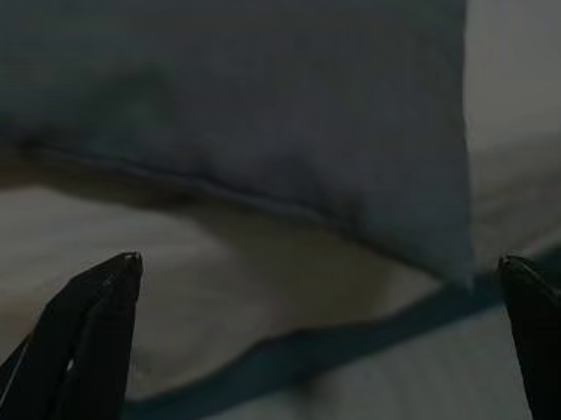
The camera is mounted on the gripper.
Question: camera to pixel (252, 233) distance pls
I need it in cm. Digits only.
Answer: 43.9

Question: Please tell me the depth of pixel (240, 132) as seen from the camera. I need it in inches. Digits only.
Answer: 14.5

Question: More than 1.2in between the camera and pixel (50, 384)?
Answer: yep

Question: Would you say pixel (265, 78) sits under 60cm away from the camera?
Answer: yep

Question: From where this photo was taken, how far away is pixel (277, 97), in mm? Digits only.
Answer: 372

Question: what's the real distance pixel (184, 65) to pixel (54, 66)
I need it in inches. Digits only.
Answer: 3.1

